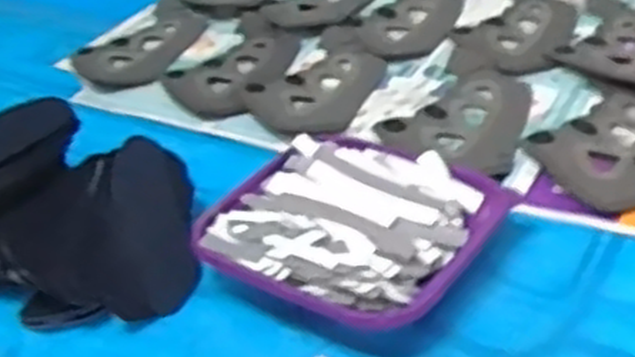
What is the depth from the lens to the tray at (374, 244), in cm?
66.8
